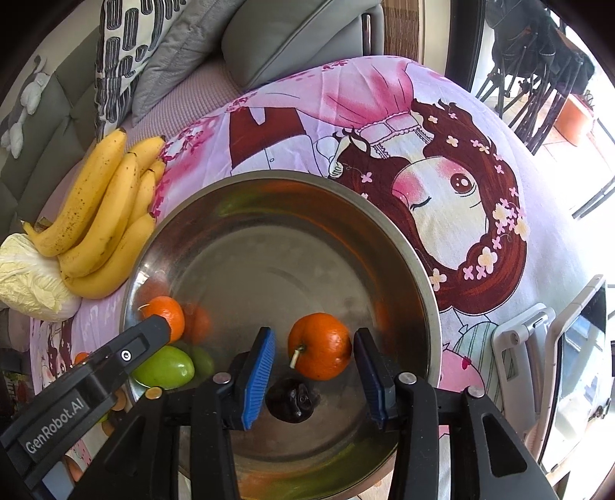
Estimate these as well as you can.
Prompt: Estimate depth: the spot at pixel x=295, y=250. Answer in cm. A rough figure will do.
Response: around 16 cm

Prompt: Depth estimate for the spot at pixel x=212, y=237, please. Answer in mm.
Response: around 174 mm

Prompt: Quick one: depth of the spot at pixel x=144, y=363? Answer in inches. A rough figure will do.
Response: around 5 in

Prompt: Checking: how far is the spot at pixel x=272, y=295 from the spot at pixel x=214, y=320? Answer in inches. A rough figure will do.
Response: around 2 in

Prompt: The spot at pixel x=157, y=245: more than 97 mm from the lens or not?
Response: yes

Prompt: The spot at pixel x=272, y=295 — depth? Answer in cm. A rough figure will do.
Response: around 16 cm

